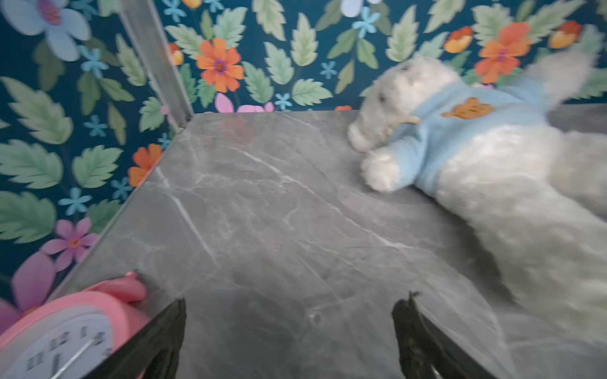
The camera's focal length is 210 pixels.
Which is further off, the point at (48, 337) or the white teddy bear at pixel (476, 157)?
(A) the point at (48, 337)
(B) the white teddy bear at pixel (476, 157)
(B) the white teddy bear at pixel (476, 157)
